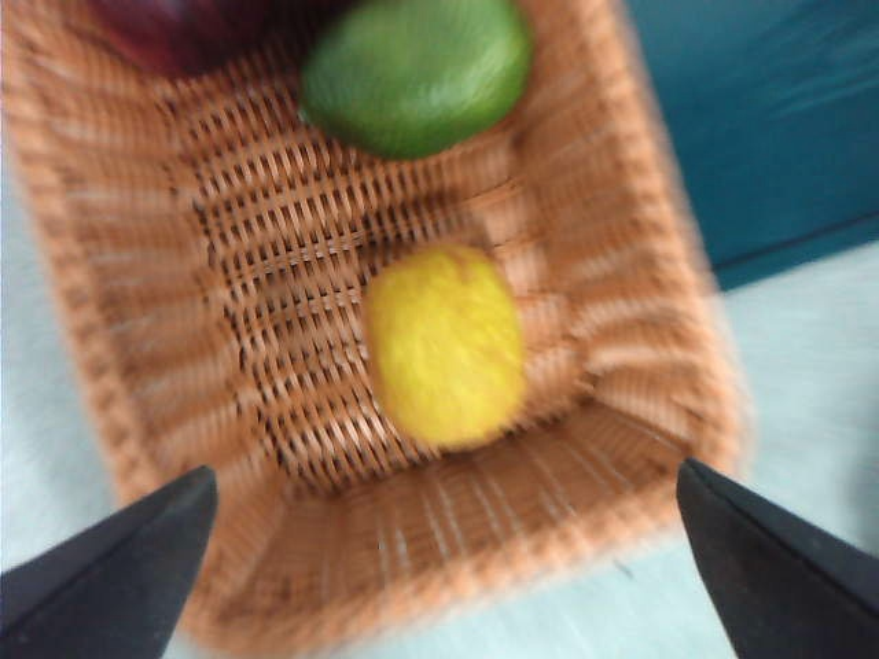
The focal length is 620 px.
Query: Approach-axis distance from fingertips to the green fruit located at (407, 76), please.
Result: The along-axis distance from the fingertips to the green fruit located at (407, 76) works out to 4.5 inches.
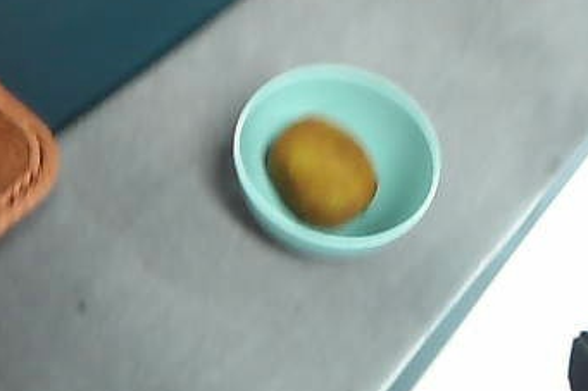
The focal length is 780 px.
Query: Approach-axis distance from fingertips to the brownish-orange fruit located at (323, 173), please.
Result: The along-axis distance from the fingertips to the brownish-orange fruit located at (323, 173) works out to 12.7 inches.
